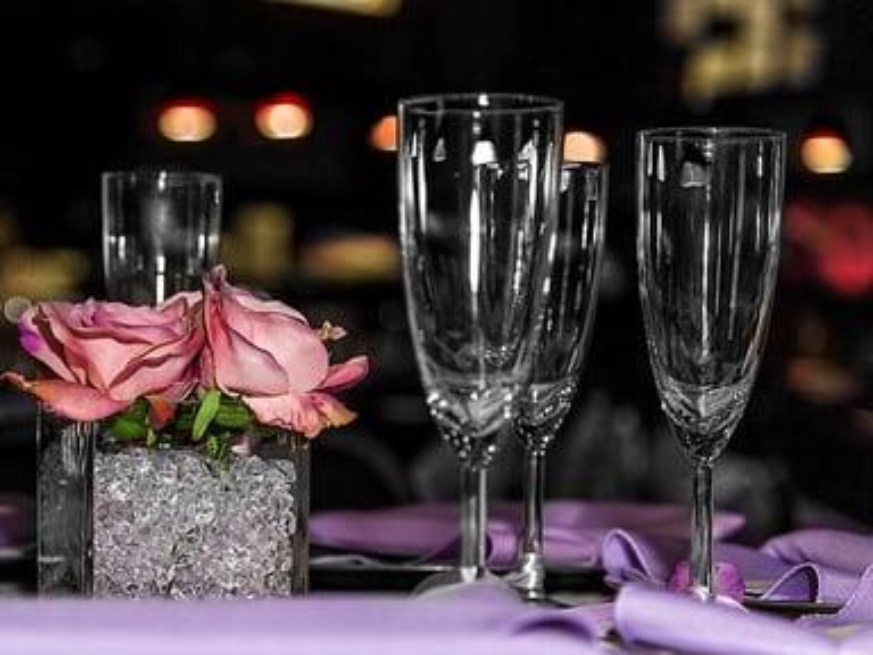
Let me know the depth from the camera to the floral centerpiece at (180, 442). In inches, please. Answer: 61.5
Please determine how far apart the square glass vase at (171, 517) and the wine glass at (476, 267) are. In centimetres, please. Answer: 17.8
